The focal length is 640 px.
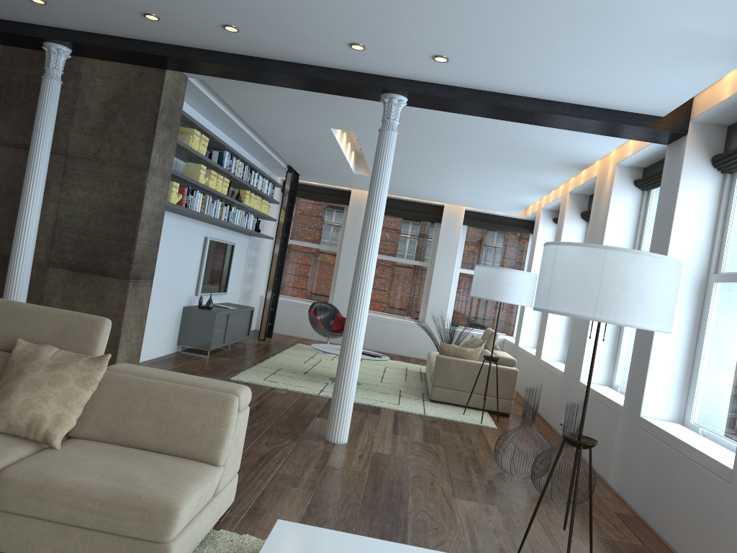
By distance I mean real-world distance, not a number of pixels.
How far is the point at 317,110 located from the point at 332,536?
4714 mm

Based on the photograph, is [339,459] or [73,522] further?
[339,459]

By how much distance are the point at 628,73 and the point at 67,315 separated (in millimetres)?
3730

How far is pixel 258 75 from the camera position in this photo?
5.36 m

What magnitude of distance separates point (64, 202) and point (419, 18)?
367cm

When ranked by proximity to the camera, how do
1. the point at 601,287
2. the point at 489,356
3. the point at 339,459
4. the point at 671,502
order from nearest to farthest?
the point at 601,287 → the point at 671,502 → the point at 339,459 → the point at 489,356

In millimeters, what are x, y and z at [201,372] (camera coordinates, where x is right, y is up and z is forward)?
(-1890, -1090, 7240)

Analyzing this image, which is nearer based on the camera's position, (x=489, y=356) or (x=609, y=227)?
(x=609, y=227)

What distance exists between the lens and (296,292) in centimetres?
1276

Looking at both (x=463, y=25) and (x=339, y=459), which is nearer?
(x=463, y=25)

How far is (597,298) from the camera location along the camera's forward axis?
3074mm

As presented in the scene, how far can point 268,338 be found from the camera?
11.5 m

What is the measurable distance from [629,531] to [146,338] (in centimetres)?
532

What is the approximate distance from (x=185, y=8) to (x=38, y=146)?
6.62 feet

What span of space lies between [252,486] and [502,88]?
3.40 m

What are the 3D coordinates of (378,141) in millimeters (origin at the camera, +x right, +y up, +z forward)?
(86, 1116, 5281)

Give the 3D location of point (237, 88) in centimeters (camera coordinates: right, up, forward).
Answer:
(-128, 185, 626)

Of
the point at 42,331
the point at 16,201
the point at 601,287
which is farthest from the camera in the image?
the point at 16,201

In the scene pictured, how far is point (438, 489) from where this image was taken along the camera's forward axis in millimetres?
4462

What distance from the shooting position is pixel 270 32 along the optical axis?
15.1 ft

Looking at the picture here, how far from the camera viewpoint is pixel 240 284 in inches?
427

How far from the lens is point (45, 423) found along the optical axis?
114 inches

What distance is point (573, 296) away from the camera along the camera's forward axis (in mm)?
3139
